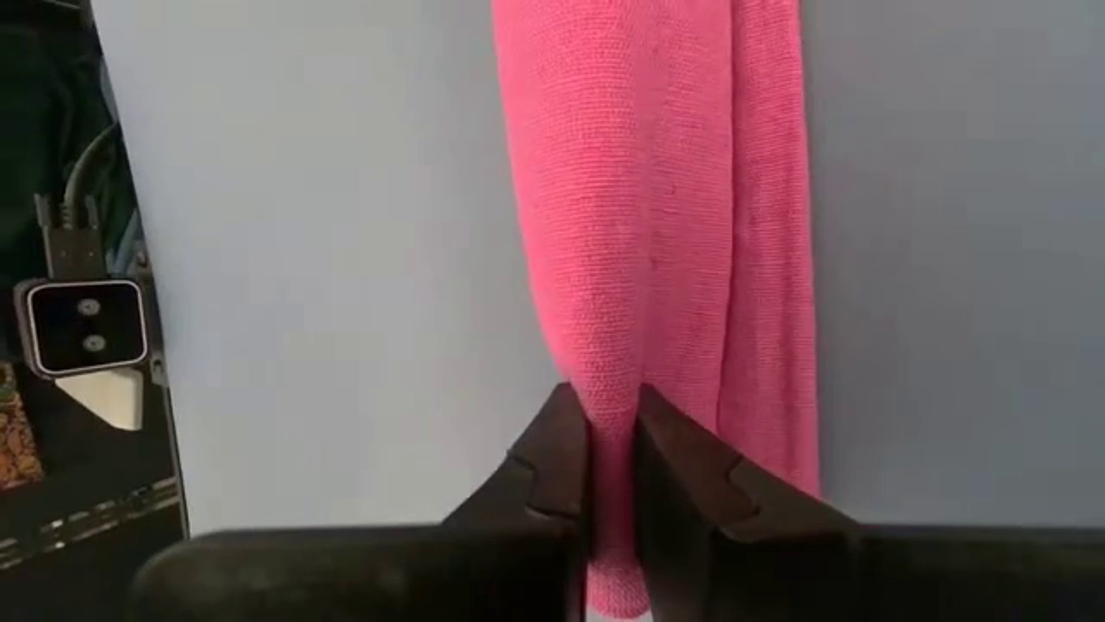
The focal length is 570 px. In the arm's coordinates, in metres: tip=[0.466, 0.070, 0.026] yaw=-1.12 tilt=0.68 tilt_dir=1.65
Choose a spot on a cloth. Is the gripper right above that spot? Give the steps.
Cloth: pixel (708, 171)
Where the gripper would land: (653, 388)
Offset right in the image ~ 0.008 m
Offset up in the image ~ 0.047 m
Image right, in the arm's axes = (cos(yaw), sin(yaw)) = (cos(-1.12), sin(-1.12)) = (0.436, -0.900)
Image up, in the arm's axes = (-sin(yaw), cos(yaw)) = (0.900, 0.436)
Move = offset right * image right + offset up * image up = 0.008 * (0.436, -0.900) + 0.047 * (0.900, 0.436) = (0.046, 0.013) m
Target = tip + move = (0.466, 0.070) + (0.046, 0.013) = (0.512, 0.083) m
Distance to move = sqrt(0.046**2 + 0.013**2) = 0.048 m
Lined up (within 0.02 m)? 0.048 >= 0.02, so no
